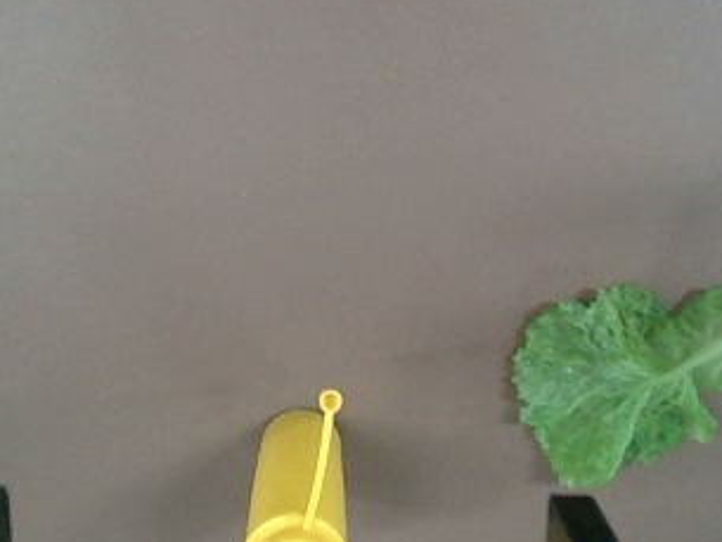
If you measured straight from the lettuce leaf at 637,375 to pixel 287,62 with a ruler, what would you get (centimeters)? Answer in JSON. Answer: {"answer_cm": 27.1}
